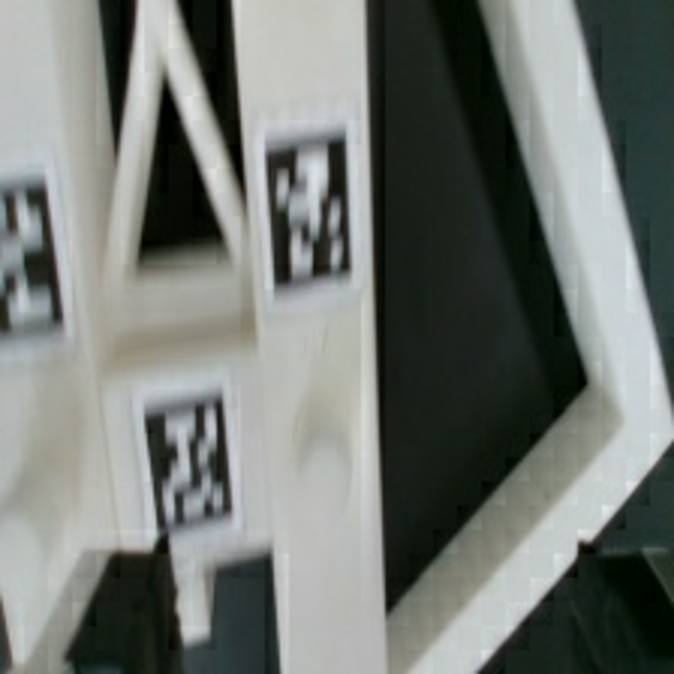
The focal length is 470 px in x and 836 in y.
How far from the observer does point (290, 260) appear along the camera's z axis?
11.6cm

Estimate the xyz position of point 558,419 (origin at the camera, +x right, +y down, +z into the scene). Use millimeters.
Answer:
(109, 25, 241)

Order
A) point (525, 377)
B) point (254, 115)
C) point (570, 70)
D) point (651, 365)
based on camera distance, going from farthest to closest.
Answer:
point (525, 377), point (651, 365), point (570, 70), point (254, 115)

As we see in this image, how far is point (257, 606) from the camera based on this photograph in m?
0.25

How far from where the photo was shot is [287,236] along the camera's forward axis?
115 mm

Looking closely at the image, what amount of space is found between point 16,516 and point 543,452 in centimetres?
21.6

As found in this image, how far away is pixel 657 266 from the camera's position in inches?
9.25

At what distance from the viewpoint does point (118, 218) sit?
0.12 meters

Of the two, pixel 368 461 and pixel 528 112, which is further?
pixel 528 112

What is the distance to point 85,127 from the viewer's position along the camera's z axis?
12.0cm

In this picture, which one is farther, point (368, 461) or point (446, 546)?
point (446, 546)

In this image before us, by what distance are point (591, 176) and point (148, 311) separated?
168 mm

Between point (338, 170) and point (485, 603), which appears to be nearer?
point (338, 170)

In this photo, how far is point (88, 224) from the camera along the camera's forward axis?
0.12 meters

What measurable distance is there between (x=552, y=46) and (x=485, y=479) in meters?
0.12

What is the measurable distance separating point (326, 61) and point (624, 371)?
0.17 meters

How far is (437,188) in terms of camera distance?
8.58 inches

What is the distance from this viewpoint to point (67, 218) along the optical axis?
0.11 metres

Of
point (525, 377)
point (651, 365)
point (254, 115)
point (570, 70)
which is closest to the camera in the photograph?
point (254, 115)

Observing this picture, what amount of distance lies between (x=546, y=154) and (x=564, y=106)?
0.043 ft

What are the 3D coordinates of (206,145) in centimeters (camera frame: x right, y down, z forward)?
(-3.4, -2.6, 11.8)

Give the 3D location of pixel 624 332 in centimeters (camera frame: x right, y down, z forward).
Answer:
(12.1, 0.0, 20.5)

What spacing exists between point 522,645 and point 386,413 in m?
0.11
